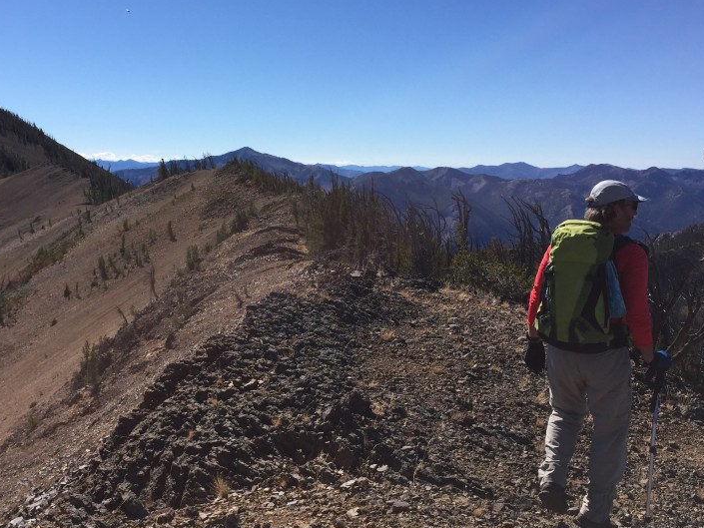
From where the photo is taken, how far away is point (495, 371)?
6439 mm

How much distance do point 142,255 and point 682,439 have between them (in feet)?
41.9

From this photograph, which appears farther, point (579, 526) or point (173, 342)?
point (173, 342)

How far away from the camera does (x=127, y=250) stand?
16.3m

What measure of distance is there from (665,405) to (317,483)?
12.2 feet

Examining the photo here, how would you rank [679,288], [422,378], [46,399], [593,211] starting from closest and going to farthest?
[593,211] < [422,378] < [679,288] < [46,399]

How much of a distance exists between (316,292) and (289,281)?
0.88 m

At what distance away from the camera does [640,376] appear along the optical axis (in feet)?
22.0

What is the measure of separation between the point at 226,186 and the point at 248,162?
5.80 feet

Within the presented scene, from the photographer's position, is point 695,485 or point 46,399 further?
point 46,399

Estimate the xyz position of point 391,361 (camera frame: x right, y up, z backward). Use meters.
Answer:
(0.40, -0.99, -6.49)

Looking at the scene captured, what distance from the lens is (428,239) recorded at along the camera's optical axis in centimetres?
1034

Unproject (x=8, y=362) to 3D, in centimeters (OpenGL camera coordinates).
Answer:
(-718, -207, -1284)

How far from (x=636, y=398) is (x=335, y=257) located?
4605mm

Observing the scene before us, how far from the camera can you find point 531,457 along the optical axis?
16.6 feet

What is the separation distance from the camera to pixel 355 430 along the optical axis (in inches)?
198

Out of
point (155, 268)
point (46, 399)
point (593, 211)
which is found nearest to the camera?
point (593, 211)

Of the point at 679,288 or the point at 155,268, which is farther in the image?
the point at 155,268

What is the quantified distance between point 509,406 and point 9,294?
15.6 m

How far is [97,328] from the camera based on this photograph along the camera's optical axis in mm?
11883

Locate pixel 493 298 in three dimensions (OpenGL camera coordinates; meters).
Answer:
(1.87, -0.47, -8.62)

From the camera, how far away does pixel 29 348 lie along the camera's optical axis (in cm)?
1305

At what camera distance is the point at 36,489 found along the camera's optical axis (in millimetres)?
5444
